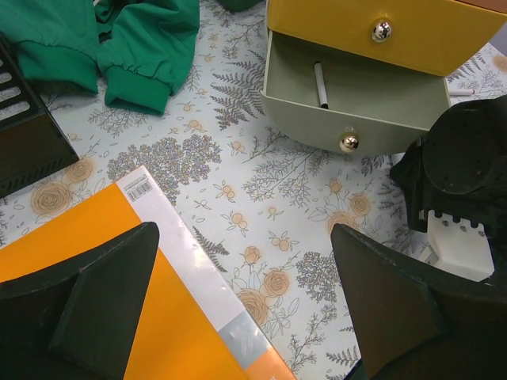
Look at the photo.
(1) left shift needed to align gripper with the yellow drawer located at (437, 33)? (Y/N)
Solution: N
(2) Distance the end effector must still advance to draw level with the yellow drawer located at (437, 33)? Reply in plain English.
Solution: 23.7 cm in the pointing direction.
